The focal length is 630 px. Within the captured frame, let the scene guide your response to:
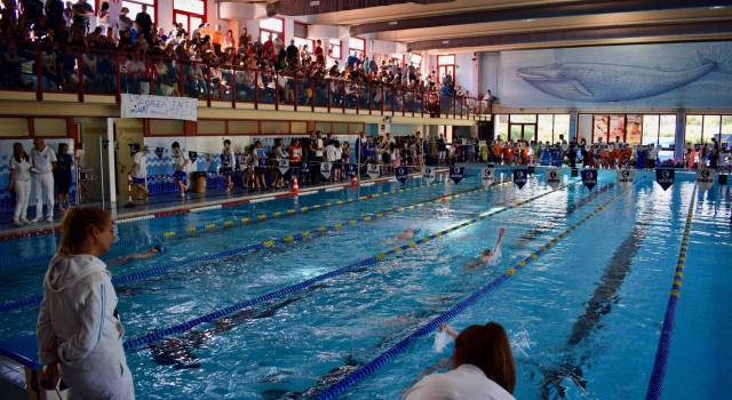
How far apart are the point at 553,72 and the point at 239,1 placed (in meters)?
18.5

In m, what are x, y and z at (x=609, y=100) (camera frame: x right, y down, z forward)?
(12.26, -5.05, 31.53)

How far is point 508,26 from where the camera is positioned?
27.5 meters

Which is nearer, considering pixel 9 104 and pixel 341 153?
pixel 9 104

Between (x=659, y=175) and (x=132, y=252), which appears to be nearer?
(x=132, y=252)

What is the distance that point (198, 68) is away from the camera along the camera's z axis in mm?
15180

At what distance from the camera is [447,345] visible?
586 centimetres

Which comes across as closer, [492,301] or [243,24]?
[492,301]

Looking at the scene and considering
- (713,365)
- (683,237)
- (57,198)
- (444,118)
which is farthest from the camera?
(444,118)

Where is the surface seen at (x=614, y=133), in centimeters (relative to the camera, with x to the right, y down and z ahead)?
(1320, -355, 3316)

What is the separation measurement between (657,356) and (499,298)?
7.13 ft

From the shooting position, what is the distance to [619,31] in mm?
27969

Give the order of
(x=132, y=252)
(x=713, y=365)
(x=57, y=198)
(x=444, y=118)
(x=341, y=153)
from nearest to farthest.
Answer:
(x=713, y=365) → (x=132, y=252) → (x=57, y=198) → (x=341, y=153) → (x=444, y=118)

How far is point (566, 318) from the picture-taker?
21.8 ft

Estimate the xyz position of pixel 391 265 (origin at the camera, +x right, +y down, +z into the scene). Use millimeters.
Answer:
(364, 931, 8844)

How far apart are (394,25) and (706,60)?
49.4 feet

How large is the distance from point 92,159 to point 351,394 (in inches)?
476

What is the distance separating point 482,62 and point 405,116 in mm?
12667

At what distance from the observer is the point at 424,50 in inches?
1275

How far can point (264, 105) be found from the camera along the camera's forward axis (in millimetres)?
17375

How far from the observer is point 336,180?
19734 millimetres

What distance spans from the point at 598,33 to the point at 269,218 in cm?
2168

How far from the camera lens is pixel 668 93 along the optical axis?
3038 cm
